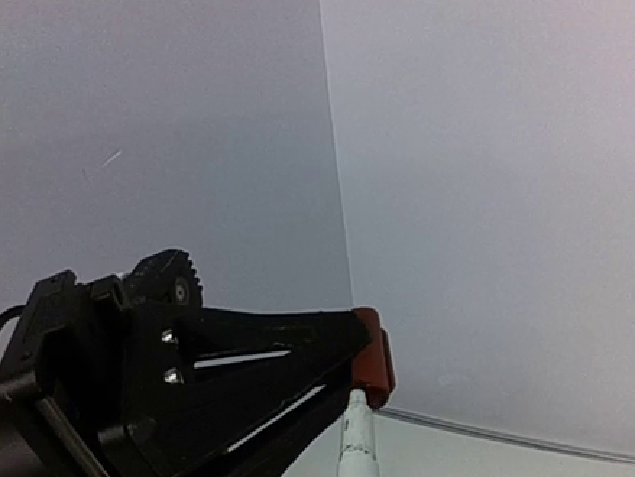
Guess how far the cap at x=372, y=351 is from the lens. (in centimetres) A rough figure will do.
About 16 cm.
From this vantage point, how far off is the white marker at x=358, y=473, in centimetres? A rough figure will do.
About 10 cm.
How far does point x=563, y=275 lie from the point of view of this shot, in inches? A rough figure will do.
About 23 in.
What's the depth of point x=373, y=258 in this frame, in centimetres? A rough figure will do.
About 79 cm.
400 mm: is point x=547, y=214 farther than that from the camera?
Yes.
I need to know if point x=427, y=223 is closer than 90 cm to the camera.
Yes.
